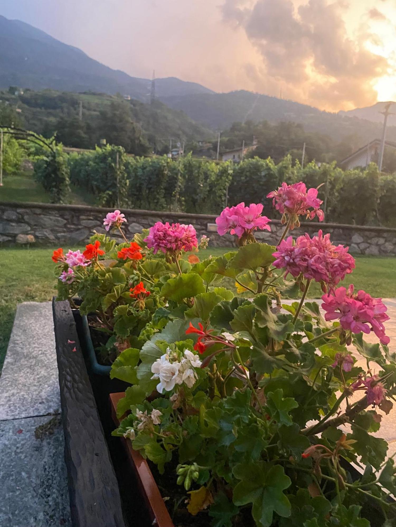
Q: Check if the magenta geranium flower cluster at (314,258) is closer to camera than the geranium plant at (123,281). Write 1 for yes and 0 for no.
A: 1
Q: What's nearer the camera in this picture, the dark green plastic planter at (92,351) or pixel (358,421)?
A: Pixel (358,421).
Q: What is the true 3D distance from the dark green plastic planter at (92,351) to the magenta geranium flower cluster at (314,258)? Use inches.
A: 24.6in.
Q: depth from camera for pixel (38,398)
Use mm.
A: 1361mm.
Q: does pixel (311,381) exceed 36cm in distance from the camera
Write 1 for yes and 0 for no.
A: 1
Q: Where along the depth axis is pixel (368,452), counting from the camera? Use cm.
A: 79.7cm.
